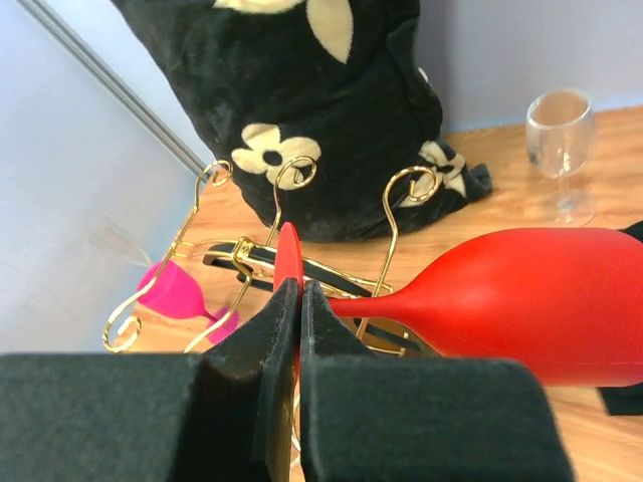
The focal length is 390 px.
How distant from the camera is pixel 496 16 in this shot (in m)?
0.539

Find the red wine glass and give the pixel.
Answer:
(522,290)

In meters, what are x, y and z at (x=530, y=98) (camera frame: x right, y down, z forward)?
(0.341, -0.224, 0.622)

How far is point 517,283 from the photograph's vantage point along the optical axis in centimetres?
16.7

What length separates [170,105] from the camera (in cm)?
94.9

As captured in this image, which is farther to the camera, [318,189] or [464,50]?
[464,50]

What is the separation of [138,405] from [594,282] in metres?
0.188

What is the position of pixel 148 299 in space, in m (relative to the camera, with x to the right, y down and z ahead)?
(-0.277, 0.100, 0.634)

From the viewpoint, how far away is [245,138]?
0.477 m

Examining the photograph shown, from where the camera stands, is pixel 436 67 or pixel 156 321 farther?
pixel 156 321

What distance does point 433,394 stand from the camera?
0.032m

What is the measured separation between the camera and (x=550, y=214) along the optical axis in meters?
0.535

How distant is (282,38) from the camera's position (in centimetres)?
38.2

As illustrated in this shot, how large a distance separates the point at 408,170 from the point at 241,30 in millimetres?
282

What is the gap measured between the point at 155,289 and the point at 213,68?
392 mm

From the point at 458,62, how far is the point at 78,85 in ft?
2.627

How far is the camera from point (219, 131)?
1.582 feet

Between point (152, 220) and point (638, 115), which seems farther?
point (152, 220)
